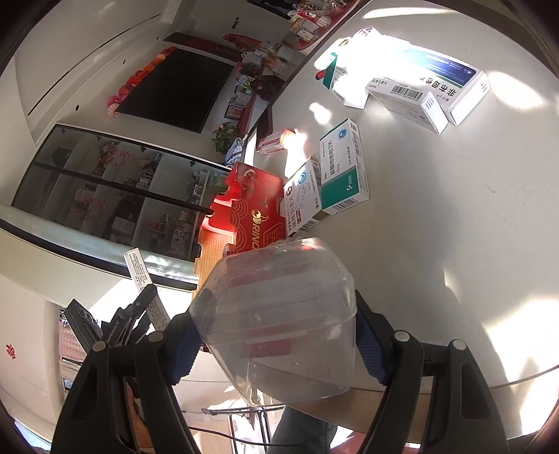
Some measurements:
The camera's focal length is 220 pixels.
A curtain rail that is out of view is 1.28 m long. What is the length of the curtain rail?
1.28 m
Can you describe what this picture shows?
A tilted wide-angle view from a gripper shows a clear plastic object held between dark gripper parts, near a pale table with several small boxes on it, in a furnished room.
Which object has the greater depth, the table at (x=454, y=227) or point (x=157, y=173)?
point (x=157, y=173)
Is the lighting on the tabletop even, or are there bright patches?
There are bright patches.
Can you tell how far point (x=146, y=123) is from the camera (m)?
Looks like 1.666 meters.
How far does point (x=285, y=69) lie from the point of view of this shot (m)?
Its depth is about 2.498 meters.
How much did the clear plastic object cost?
I can't tell from the photo.
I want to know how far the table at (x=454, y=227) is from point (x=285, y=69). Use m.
Looks like 3.442 meters.
